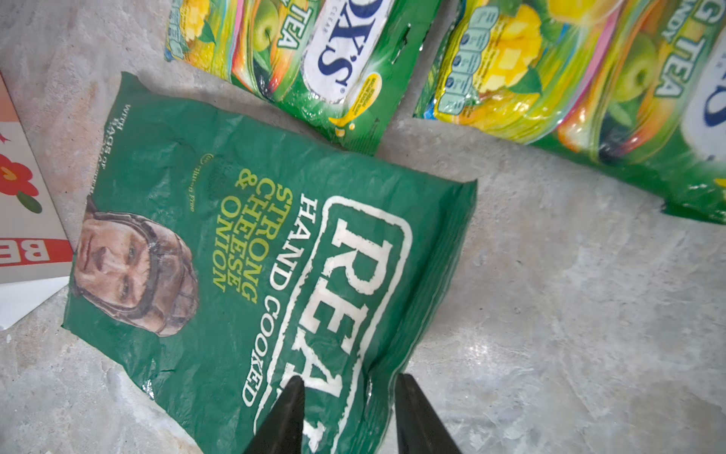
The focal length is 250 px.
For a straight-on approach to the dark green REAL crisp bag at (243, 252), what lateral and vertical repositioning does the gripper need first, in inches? left by 2.3, then up by 0.7
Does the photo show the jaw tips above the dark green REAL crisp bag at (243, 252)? no
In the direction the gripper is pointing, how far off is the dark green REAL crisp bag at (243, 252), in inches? 2.6
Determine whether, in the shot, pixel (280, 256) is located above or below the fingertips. above
